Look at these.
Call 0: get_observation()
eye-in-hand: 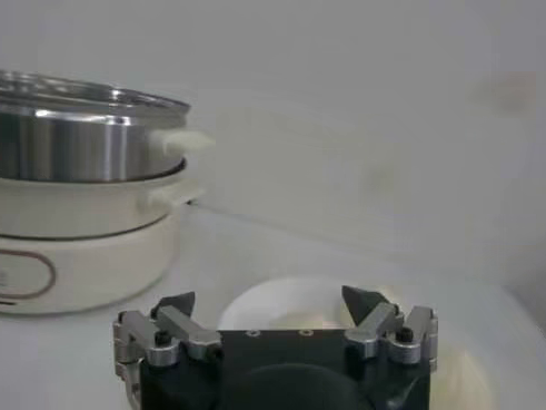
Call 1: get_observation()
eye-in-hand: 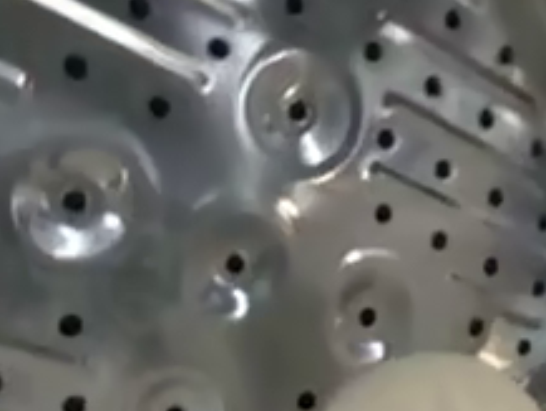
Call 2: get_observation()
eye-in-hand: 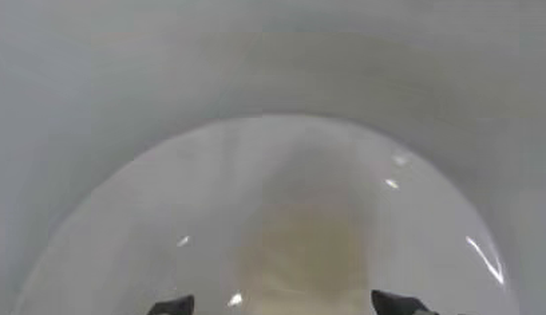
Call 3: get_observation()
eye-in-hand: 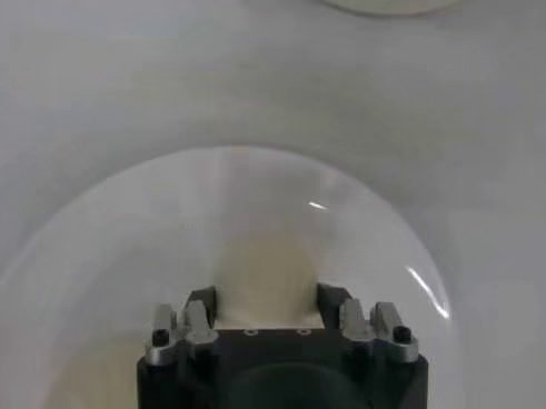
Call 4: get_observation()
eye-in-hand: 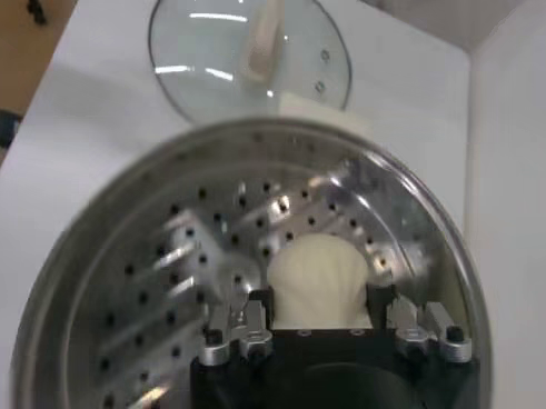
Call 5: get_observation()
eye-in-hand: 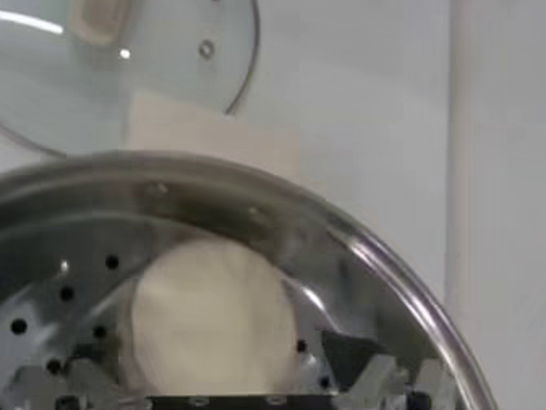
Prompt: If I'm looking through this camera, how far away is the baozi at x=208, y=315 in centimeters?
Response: Its depth is about 22.2 cm.

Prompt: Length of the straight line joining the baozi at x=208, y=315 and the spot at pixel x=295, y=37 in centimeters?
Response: roughly 36.1 cm

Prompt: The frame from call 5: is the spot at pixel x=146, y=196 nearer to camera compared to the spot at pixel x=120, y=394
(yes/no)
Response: no

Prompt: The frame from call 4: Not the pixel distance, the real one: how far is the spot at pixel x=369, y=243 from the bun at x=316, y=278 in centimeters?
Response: Straight line: 11.0 cm.

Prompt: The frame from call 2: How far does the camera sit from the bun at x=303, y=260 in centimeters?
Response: The bun at x=303, y=260 sits about 27.0 cm away.

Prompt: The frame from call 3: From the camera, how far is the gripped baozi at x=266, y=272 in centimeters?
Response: That's 25.1 cm.

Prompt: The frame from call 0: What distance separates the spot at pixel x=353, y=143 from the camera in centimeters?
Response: Estimated at 65.2 cm.

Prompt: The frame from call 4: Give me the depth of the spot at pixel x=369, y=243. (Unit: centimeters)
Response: Maybe 32.4 cm.

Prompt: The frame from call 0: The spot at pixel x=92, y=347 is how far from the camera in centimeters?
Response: The spot at pixel x=92, y=347 sits about 34.3 cm away.

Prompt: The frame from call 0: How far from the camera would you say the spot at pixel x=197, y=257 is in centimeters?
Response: The spot at pixel x=197, y=257 sits about 55.6 cm away.

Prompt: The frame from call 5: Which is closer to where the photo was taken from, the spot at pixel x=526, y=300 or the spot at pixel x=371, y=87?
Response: The spot at pixel x=526, y=300 sits closer.

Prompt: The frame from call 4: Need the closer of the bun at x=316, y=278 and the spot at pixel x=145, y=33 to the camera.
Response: Looks like the bun at x=316, y=278.

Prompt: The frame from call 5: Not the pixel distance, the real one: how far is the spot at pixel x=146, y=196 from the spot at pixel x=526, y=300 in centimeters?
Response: I'd say 35.7 cm.

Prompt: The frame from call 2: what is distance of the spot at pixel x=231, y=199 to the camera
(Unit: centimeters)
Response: It's about 26.0 cm away.

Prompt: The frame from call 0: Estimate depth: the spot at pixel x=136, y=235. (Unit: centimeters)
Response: 37.2 cm.

